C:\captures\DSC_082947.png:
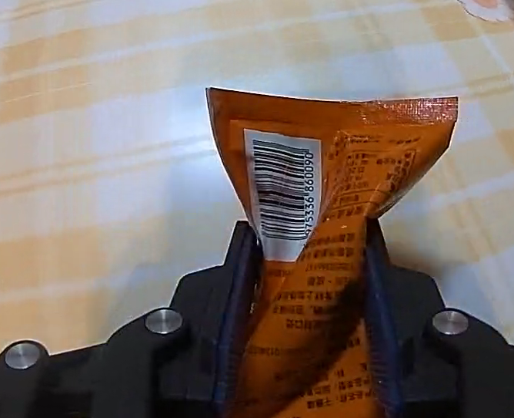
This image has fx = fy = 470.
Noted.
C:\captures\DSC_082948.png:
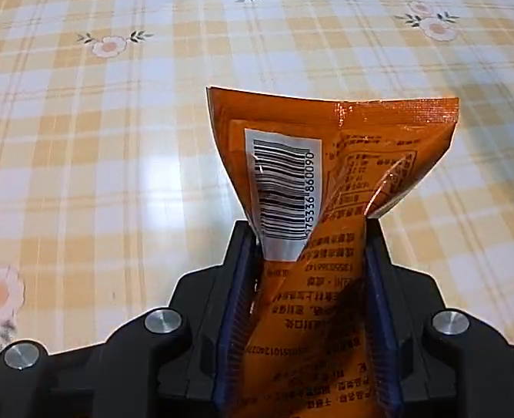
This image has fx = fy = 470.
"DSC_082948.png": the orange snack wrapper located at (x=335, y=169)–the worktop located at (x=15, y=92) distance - 31 cm
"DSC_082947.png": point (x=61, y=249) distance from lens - 16 cm
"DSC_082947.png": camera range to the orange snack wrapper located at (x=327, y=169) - 12 cm
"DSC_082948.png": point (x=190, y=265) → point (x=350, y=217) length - 17 cm
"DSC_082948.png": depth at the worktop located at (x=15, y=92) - 34 cm
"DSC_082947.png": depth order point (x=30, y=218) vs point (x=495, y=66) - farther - Point (x=495, y=66)
